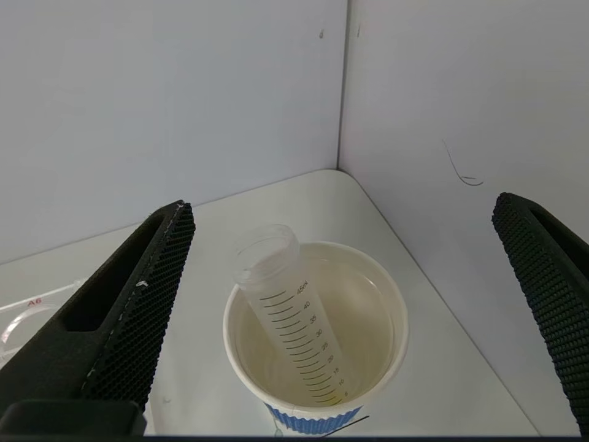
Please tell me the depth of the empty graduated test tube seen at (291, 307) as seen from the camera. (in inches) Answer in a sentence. The estimated depth of the empty graduated test tube seen at (291, 307) from the camera is 7.1 inches.
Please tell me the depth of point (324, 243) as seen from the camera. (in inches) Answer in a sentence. The estimated depth of point (324, 243) from the camera is 7.6 inches.
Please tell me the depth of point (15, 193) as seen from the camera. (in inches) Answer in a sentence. The estimated depth of point (15, 193) from the camera is 10.6 inches.
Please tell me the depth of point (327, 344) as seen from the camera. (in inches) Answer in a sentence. The estimated depth of point (327, 344) from the camera is 6.8 inches.
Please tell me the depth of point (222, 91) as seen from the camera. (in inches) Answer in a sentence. The estimated depth of point (222, 91) from the camera is 10.7 inches.
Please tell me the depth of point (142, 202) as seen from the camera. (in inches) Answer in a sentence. The estimated depth of point (142, 202) from the camera is 12.4 inches.
